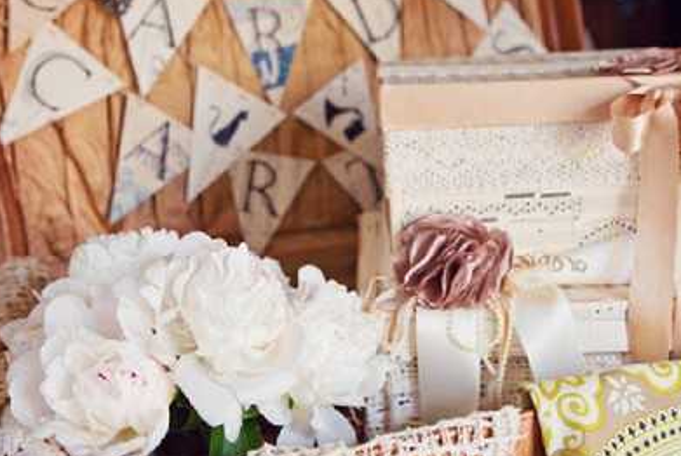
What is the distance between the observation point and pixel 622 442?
760 millimetres

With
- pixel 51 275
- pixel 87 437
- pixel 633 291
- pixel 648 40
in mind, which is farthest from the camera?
pixel 648 40

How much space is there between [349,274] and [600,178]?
416mm

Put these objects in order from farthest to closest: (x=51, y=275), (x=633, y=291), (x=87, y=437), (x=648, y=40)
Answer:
1. (x=648, y=40)
2. (x=51, y=275)
3. (x=633, y=291)
4. (x=87, y=437)

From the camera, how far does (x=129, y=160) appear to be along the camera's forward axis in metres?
1.21

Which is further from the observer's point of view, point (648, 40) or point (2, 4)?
point (648, 40)

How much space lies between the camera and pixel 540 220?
873 mm

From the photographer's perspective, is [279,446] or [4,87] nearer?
[279,446]

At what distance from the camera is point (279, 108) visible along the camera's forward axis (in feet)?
4.09

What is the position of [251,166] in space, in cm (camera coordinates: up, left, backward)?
(7, 10, -124)

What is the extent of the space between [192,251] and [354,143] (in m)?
0.53

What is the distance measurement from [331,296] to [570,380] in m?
0.19

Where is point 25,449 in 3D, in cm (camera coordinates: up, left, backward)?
(-15, 21, -72)

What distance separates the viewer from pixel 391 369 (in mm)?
841

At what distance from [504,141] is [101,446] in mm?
384

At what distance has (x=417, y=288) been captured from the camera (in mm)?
818

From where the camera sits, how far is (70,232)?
3.92 ft

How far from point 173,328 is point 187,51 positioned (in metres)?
0.59

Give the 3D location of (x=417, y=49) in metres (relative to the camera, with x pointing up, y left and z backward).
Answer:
(0.21, -0.09, -1.28)

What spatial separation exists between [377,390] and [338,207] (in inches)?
19.9

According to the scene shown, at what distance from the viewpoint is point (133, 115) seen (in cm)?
120

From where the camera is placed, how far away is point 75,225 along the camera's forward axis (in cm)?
120

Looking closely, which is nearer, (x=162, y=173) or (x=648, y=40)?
(x=162, y=173)
